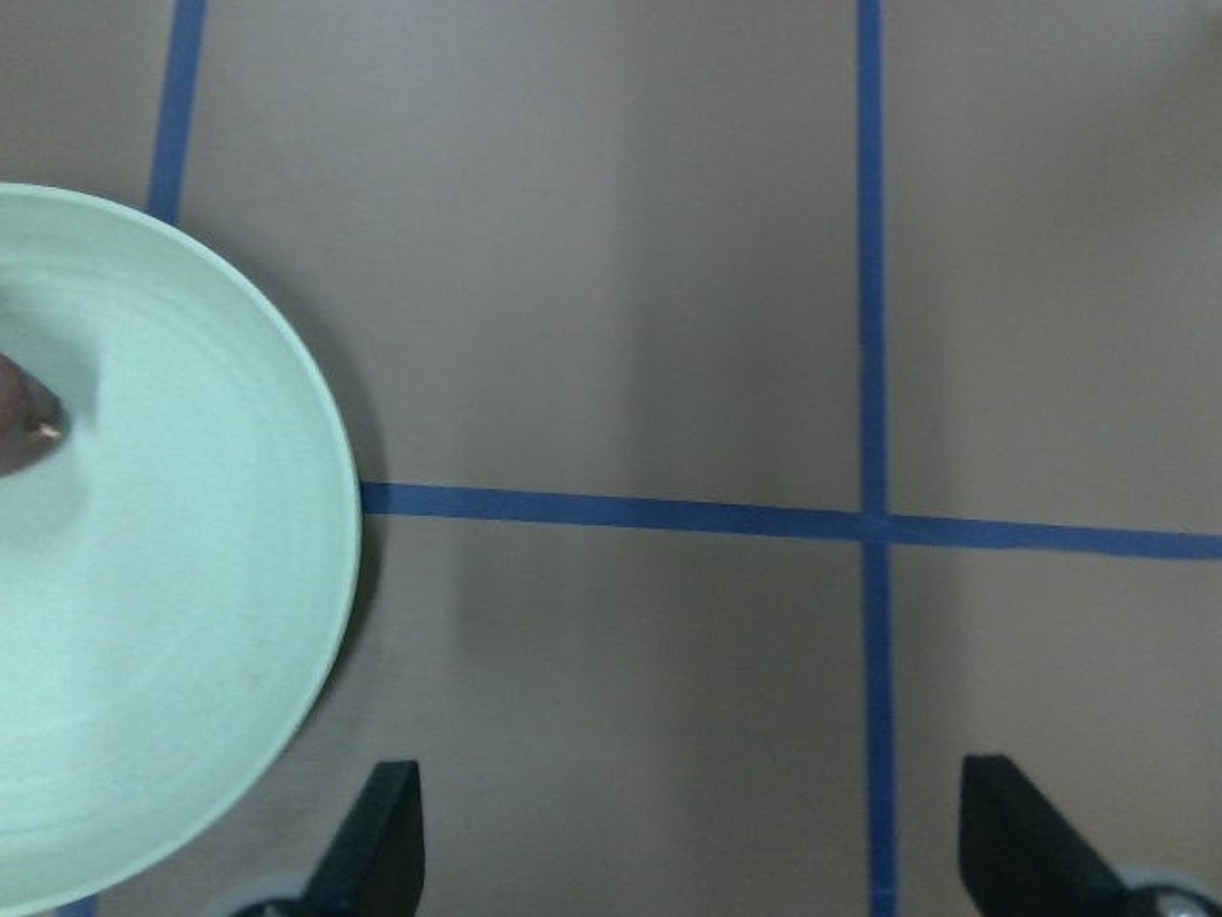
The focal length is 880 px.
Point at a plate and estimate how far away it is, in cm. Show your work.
Location: (180, 545)
Opposite edges: (179, 234), (179, 847)
Apparent size = 847 - 234 = 613 px
Real size ≈ 16.9 cm
Distance = focal length * real size / apparent size = 880 * 16.9 / 613 = 24.3 cm
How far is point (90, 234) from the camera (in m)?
0.261
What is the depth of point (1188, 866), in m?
0.304
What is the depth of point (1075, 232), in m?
0.336
